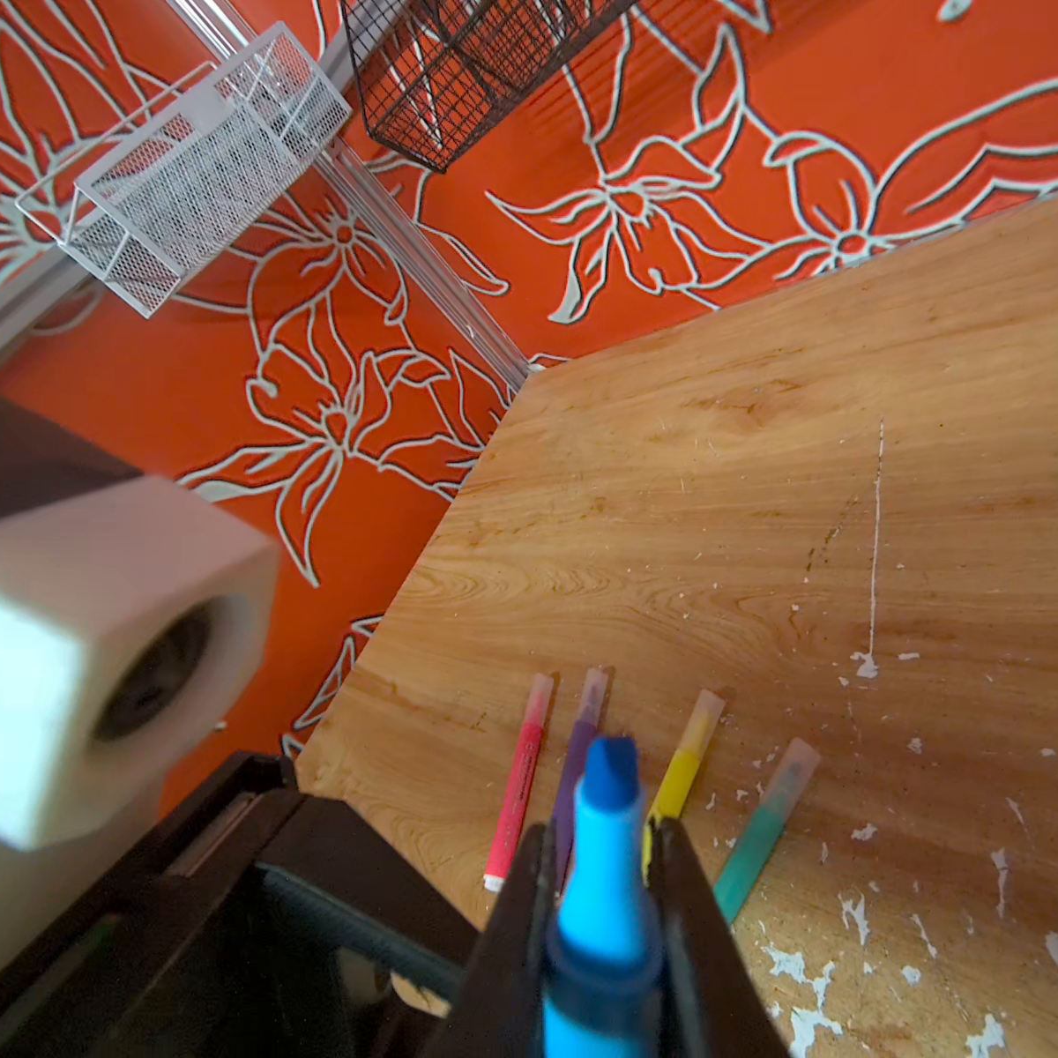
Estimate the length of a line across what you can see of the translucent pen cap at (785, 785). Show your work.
Actual size: about 3.6 cm
Edges: (772, 812), (808, 745)
Size in pixels = sqrt((808 - 772)^2 + (812 - 745)^2) = 76 px
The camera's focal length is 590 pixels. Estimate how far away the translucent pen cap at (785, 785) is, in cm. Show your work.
Distance = focal length * actual size / size in pixels = 590 * 3.6 / 76 = 27.9 cm
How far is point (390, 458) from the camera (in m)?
0.774
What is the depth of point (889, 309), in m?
0.473
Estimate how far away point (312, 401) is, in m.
0.708
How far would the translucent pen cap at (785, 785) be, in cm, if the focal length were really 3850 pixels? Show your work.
Distance = focal length * actual size / size in pixels = 3850 * 3.6 / 76 = 182.4 cm
